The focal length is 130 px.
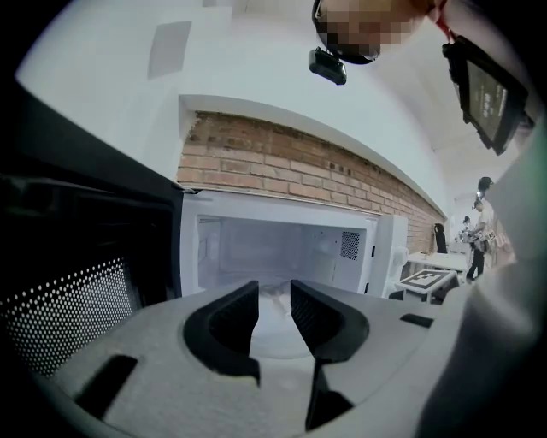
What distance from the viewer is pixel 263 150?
0.538m

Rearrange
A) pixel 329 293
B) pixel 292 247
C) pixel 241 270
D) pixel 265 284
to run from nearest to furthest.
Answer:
1. pixel 329 293
2. pixel 265 284
3. pixel 241 270
4. pixel 292 247

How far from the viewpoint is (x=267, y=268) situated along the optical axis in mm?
444

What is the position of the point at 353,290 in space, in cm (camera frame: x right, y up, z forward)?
(16.1, -14.7, 21.7)

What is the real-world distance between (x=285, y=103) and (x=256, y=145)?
213mm

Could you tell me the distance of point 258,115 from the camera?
45.5cm

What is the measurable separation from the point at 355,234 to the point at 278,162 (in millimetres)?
455

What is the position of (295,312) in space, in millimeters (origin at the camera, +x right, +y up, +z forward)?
(19, -83, 98)

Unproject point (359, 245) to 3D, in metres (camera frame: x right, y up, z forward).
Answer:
(0.167, -0.054, 0.223)

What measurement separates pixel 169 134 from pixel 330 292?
59.4cm

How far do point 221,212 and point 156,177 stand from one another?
0.079 meters

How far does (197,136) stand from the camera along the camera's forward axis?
451 mm

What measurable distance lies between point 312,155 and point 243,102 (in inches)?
15.98

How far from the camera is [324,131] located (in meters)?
0.518

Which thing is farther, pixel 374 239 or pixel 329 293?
pixel 374 239

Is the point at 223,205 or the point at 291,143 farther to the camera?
the point at 291,143

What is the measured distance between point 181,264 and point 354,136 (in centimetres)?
78.8

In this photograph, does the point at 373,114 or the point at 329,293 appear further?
the point at 373,114

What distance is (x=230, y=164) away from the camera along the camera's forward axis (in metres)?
0.496

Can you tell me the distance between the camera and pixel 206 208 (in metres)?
0.139

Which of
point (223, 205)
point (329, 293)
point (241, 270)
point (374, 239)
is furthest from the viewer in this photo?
point (241, 270)

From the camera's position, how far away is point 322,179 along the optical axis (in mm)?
627

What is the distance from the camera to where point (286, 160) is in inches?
22.47
